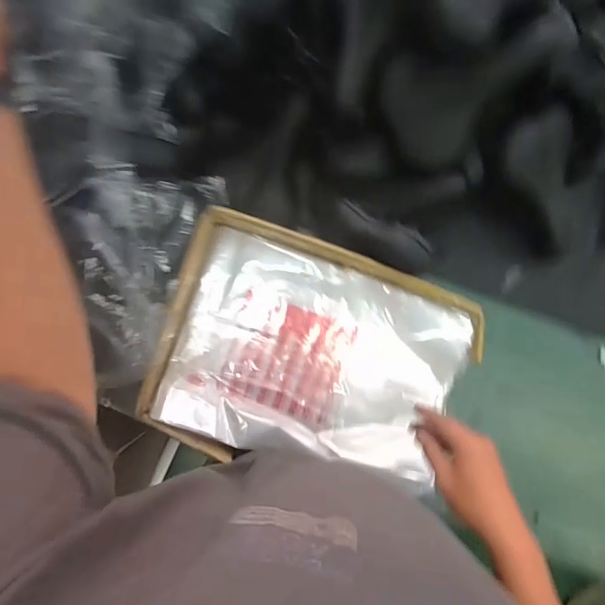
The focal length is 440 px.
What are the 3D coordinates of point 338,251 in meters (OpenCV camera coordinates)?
(0.051, -0.072, 0.619)

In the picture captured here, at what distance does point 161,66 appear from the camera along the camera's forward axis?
62.6 centimetres

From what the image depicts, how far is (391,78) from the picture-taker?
0.619 metres

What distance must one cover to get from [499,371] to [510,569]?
44.7 centimetres

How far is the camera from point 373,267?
0.617 metres

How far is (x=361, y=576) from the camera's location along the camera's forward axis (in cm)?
26.8

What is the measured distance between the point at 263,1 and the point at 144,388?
21.36 inches

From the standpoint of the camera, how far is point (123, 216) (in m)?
0.594

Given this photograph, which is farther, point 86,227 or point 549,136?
point 549,136

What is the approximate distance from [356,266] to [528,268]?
37.5 cm

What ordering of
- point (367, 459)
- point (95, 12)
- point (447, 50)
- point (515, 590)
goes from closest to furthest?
point (515, 590) < point (95, 12) < point (447, 50) < point (367, 459)

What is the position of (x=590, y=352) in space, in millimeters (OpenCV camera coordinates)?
(550, 96, 835)

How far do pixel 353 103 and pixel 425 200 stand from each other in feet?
0.610

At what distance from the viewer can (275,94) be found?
66.3 centimetres

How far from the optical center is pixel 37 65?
515 mm

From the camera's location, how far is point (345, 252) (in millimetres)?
618

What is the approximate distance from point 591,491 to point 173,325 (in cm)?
85.4

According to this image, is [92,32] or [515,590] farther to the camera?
[92,32]

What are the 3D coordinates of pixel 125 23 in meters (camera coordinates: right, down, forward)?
(-0.214, -0.336, 0.527)

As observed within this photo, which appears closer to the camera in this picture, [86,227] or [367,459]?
[86,227]

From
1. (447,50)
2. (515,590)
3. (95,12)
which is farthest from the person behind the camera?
(447,50)

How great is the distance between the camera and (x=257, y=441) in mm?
629

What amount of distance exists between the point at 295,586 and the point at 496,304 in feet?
2.270
